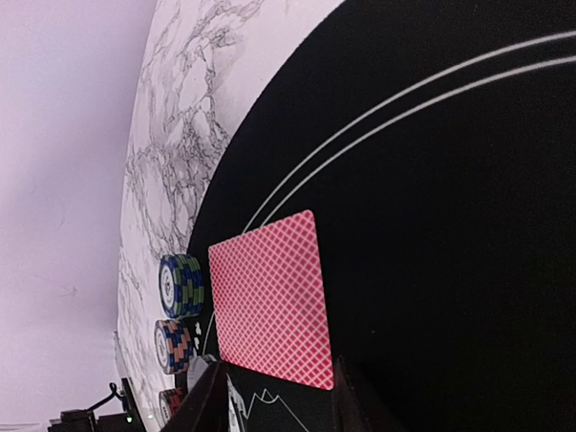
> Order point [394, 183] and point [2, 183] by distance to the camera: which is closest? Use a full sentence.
From the camera's viewpoint, the closer of point [394, 183] and point [2, 183] is point [394, 183].
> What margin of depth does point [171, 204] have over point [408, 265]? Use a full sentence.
Seen from the camera, point [171, 204] lies further off than point [408, 265] by about 16.7 cm.
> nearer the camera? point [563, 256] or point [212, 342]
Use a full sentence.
Of point [563, 256] and point [212, 342], the camera is closer to point [563, 256].
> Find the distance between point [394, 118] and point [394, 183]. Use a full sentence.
The distance from point [394, 118] to point [394, 183] is 1.8 cm.
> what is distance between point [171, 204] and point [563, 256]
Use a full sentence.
The distance from point [171, 204] to point [563, 256] is 24.8 cm.
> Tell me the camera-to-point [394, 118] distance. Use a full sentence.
From where the picture was taken, point [394, 118] is about 8.5 cm away.
